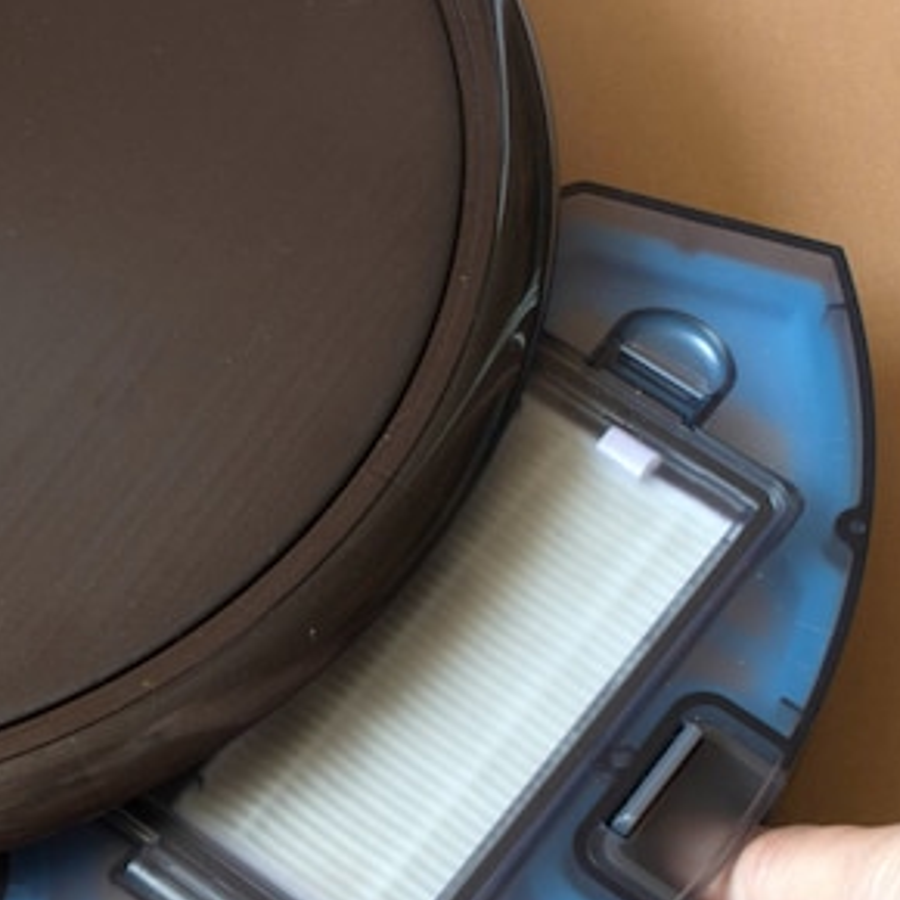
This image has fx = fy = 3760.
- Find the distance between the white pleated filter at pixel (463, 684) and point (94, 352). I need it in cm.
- Close to 8.9 centimetres.
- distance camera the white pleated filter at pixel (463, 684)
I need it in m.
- I'd say 0.672 metres.
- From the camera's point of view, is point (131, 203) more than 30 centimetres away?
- yes
